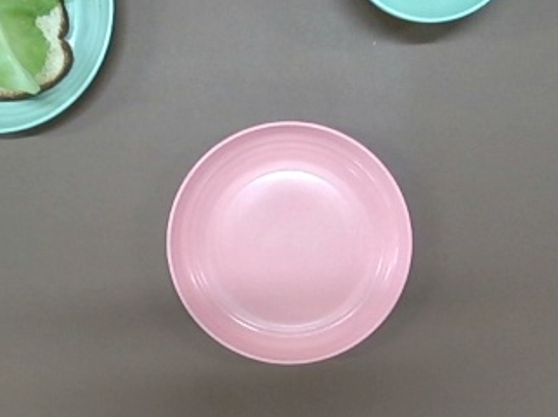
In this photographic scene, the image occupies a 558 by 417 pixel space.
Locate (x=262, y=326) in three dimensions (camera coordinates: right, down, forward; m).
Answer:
(-0.014, 0.100, 0.560)

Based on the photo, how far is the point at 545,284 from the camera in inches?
22.33

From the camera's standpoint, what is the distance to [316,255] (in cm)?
56.2

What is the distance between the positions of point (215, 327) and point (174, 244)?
0.251 feet

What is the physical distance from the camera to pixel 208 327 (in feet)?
1.79

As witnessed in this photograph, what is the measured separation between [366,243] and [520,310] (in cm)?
14.7

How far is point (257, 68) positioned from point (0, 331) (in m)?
0.31

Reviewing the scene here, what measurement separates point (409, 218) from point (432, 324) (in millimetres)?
94

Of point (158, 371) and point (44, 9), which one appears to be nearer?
point (44, 9)

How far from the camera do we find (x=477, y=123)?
1.830ft

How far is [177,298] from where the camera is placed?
22.48 inches

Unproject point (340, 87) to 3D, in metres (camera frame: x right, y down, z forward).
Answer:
(0.050, -0.098, 0.557)

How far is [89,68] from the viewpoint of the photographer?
542 millimetres

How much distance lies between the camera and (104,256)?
22.35 inches

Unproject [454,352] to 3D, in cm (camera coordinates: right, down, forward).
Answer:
(15.2, 12.4, 57.2)

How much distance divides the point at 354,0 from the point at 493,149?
165 millimetres

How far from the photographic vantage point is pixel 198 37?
55.4 centimetres

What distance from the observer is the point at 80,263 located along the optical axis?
56.8 cm

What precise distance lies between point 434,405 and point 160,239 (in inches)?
10.93
